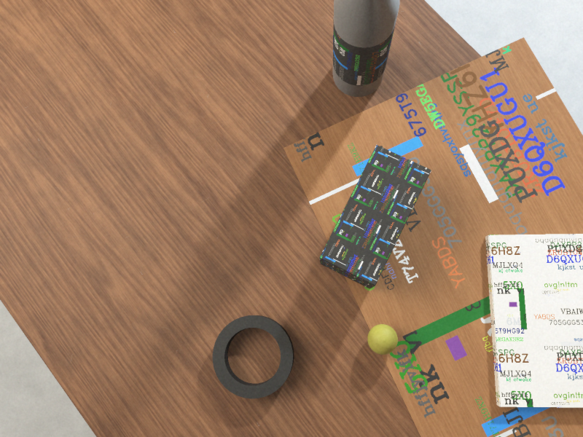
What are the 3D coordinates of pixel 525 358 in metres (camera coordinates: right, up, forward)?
(0.306, -0.184, 0.699)

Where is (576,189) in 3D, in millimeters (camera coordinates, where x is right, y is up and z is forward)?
(400, 40, 747)

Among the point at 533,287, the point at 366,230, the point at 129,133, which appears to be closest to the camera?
the point at 366,230

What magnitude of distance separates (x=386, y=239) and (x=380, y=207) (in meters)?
0.041

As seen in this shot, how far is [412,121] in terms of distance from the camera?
0.781m

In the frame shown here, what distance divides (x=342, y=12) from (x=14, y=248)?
57.4 centimetres

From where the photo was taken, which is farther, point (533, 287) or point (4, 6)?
point (4, 6)

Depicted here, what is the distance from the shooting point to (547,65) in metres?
1.549

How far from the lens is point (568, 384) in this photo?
0.690 meters

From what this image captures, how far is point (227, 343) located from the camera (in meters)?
0.720

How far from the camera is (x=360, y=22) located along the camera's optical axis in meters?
0.602

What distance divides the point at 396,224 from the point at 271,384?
26.7 cm

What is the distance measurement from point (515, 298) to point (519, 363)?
8.4cm

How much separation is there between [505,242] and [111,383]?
579 millimetres

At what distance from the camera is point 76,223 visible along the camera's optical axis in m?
0.789

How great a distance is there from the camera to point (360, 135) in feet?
2.568

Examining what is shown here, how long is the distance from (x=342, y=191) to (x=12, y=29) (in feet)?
1.936

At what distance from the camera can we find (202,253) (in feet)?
2.521

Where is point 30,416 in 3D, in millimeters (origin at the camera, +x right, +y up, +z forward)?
(-721, -547, 1475)

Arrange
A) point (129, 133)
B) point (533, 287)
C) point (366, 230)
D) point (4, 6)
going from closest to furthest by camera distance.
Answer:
point (366, 230) < point (533, 287) < point (129, 133) < point (4, 6)

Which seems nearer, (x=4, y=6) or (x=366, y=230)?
(x=366, y=230)

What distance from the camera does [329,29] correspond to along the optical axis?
816 millimetres
